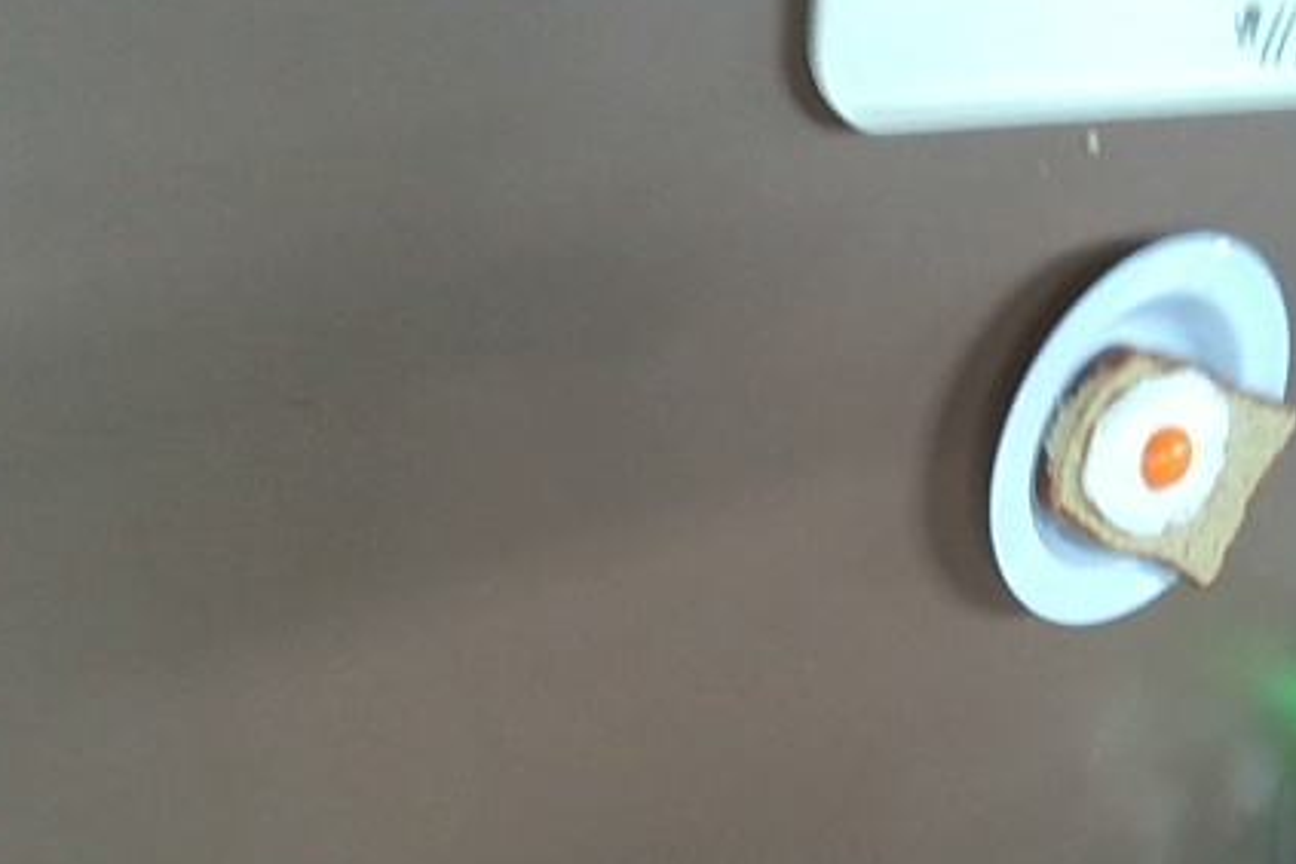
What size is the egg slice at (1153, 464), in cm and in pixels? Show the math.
Real size ≈ 9.0 cm
Edges: (1131, 531), (1184, 371)
Apparent size = √((1184 − 1131)² + (531 − 371)²) = 169 px
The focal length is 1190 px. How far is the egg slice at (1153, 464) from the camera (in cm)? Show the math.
Depth = focal length × real size ÷ apparent size = 1190 × 9.0 ÷ 169 = 63.4 cm
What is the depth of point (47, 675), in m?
0.416
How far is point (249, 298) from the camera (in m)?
0.401
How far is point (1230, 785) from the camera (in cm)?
91.8
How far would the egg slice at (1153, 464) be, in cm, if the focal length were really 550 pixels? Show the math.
Depth = focal length × real size ÷ apparent size = 550 × 9.0 ÷ 169 = 29.3 cm
